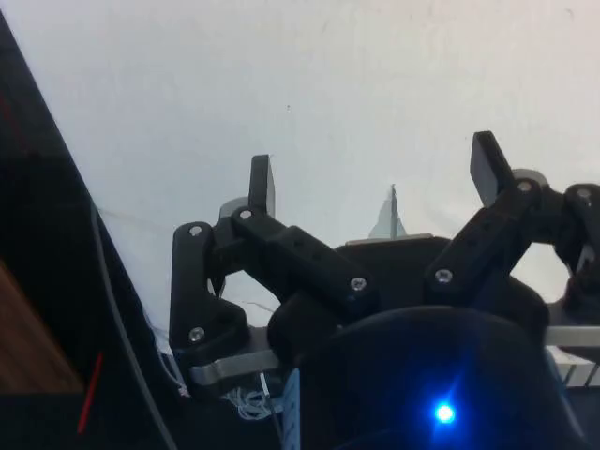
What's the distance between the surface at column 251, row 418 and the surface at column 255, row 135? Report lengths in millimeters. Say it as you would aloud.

six hundred forty-one millimetres

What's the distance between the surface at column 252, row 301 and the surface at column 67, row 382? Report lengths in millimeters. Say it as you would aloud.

four hundred ninety-seven millimetres

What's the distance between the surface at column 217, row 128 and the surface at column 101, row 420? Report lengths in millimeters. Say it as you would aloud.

seven hundred forty-two millimetres

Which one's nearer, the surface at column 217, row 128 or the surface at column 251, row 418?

the surface at column 217, row 128

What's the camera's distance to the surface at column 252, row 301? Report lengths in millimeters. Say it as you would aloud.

eight hundred sixty-five millimetres

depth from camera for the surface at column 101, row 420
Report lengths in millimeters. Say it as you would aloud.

one thousand one hundred twenty-one millimetres

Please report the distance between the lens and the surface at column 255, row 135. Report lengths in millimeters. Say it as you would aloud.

six hundred forty-three millimetres

